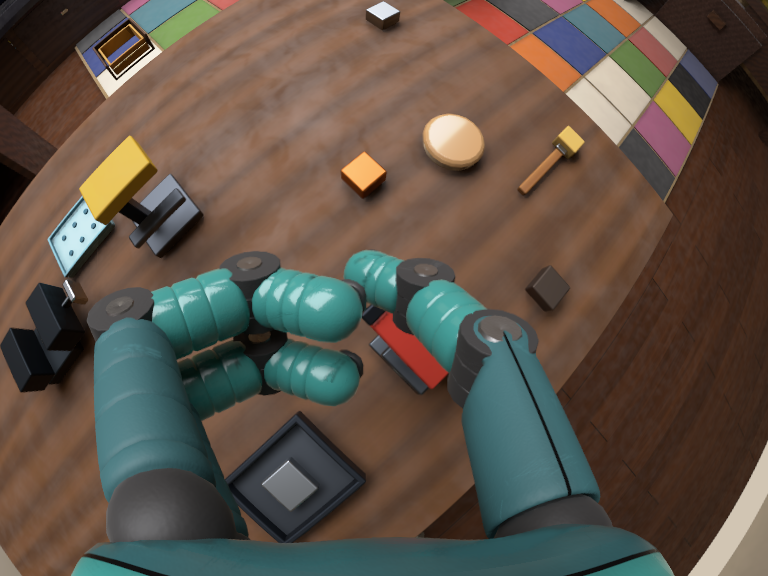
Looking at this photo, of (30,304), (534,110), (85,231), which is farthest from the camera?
(534,110)

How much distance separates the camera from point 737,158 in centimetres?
142.0

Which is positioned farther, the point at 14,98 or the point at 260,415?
the point at 14,98

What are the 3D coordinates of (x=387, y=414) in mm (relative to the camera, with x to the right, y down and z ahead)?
(3, 106, 295)

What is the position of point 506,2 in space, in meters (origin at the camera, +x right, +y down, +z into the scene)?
(0.617, -1.438, 1.378)

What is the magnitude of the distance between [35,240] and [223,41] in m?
0.331

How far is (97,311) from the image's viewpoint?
0.212 feet

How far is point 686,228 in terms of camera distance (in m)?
1.283

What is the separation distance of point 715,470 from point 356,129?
2128 millimetres

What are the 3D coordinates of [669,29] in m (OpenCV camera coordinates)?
(1.981, -1.794, 1.525)

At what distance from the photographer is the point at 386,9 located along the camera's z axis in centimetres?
34.3

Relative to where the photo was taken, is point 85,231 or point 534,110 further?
point 534,110

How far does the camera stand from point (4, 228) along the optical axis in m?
0.289

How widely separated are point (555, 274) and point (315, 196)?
22.8 centimetres

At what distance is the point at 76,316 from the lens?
0.266 meters

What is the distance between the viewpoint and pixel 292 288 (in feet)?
0.267

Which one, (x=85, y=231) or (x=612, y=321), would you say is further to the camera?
(x=612, y=321)

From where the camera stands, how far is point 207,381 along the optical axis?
85mm

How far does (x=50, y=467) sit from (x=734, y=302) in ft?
7.823

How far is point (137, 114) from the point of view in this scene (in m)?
0.322

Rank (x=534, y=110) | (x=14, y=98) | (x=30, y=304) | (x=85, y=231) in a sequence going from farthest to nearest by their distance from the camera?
(x=14, y=98) → (x=534, y=110) → (x=85, y=231) → (x=30, y=304)

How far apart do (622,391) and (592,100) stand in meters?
1.245

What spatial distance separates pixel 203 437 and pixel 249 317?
0.032 metres
